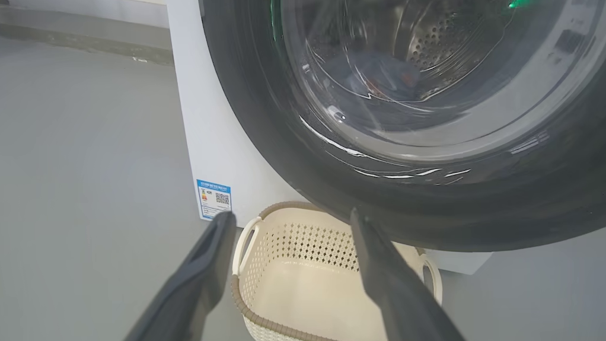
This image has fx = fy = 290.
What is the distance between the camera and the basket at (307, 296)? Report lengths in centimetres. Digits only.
52.0
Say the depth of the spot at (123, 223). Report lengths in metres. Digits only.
0.576
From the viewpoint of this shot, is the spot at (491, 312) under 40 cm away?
no
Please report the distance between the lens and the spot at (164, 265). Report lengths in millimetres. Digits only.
520
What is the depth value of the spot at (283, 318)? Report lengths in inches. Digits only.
19.1
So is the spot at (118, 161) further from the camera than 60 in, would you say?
no
